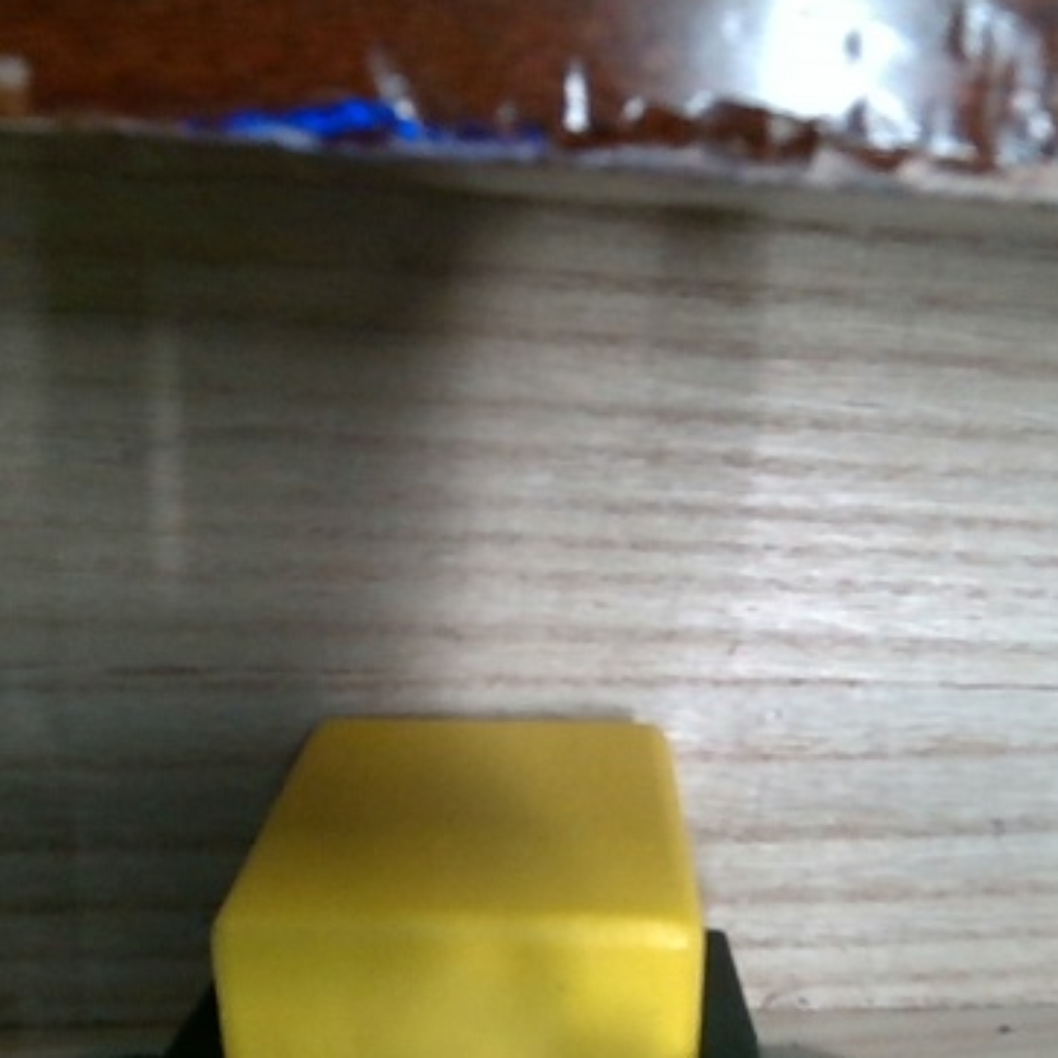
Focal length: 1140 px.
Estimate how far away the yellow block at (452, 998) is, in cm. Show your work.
Physical size ≈ 4.9 cm
Edge pixels: (220, 998), (699, 998)
Apparent size = 699 - 220 = 479 px
Distance from the camera = focal length × physical size / apparent size = 1140 × 4.9 / 479 = 11.7 cm
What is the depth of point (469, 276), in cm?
15.1
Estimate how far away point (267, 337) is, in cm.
14.9
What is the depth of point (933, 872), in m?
0.177
